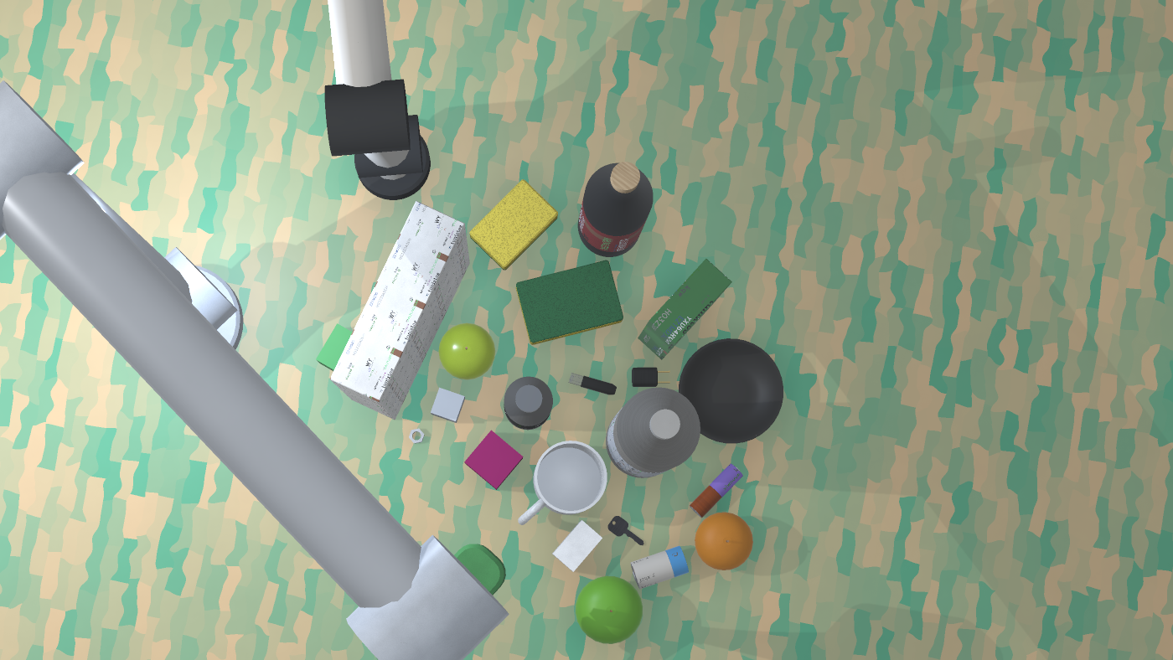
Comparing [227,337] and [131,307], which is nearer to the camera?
[131,307]

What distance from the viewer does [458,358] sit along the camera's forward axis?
83.04 inches

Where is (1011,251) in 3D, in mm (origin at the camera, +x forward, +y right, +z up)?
(2213, 515, 95)

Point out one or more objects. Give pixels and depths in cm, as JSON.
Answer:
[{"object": "bottle", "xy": [528, 403], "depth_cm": 204.4}, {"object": "plug", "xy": [646, 377], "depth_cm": 215.4}]

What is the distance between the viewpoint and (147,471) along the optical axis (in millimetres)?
2137

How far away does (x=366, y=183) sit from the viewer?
2.15 m

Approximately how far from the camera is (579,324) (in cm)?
214.9

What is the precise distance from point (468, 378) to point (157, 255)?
40.3 cm

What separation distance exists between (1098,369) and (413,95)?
2.916 ft

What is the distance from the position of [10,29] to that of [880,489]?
1.18m

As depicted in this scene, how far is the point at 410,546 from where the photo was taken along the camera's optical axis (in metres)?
1.64

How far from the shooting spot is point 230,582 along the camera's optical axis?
212.6cm

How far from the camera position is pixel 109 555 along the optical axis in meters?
2.12

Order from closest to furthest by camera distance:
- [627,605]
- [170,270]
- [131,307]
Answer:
[131,307], [170,270], [627,605]

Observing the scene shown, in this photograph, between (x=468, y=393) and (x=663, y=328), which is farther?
(x=468, y=393)

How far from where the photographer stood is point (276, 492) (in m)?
1.62

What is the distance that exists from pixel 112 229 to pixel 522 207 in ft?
2.10

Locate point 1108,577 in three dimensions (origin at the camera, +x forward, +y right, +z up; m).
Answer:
(2.172, 0.621, -0.294)
